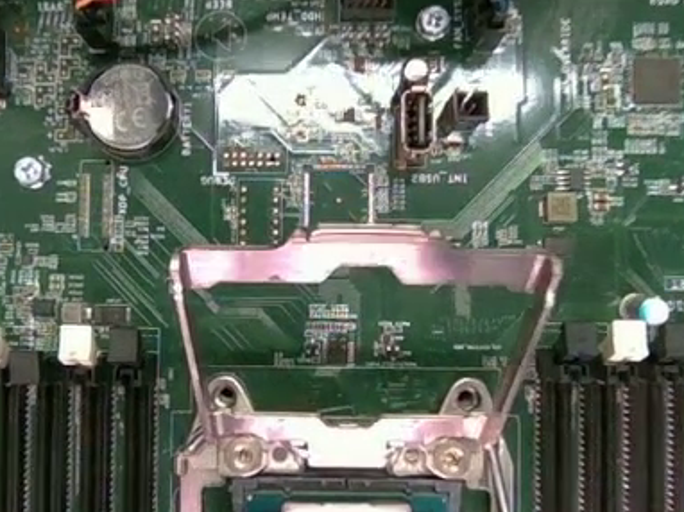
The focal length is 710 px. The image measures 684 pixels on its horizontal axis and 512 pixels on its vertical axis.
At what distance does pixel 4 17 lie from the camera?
0.17 m

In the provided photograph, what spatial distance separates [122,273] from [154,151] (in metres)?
0.03

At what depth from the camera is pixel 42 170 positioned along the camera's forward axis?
16.3 centimetres

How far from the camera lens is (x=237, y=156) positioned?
0.545ft

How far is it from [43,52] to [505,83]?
0.359ft

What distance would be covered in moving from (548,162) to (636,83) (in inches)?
1.09

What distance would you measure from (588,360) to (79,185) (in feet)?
0.40

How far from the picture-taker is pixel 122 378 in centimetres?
15.1

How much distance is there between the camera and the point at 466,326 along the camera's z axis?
165mm

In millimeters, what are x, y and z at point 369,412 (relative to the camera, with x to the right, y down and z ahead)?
(6, 36, 163)

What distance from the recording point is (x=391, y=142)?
0.552 feet

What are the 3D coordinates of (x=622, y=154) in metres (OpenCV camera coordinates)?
(0.065, -0.023, 0.170)

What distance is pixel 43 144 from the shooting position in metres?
0.17

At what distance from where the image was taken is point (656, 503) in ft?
0.53

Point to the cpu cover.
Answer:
[240, 267]

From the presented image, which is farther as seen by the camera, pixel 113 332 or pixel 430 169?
pixel 430 169
